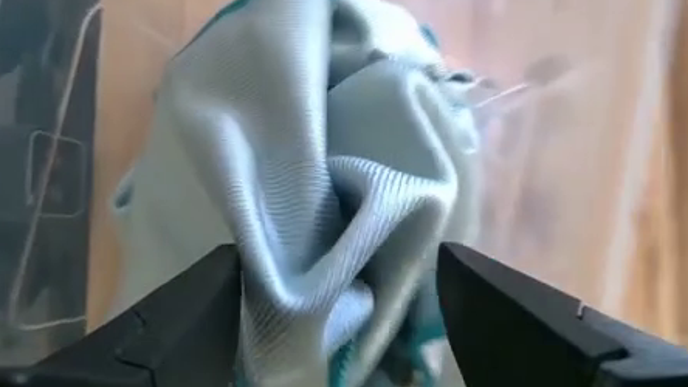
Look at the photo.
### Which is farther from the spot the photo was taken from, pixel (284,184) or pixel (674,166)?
pixel (674,166)

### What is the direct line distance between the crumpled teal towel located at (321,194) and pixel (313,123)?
0.019 m

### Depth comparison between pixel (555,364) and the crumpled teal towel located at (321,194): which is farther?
the crumpled teal towel located at (321,194)

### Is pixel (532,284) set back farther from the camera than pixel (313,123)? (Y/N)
N

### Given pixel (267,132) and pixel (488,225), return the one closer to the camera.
pixel (267,132)

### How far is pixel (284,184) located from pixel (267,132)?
0.016 m

